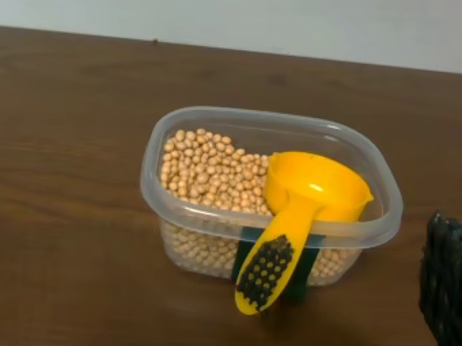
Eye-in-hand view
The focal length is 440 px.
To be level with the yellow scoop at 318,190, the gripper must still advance 16.4 centimeters.
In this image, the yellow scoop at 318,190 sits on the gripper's right.
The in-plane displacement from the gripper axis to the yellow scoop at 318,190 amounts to 8.0 centimeters to the right and 9.0 centimeters down.
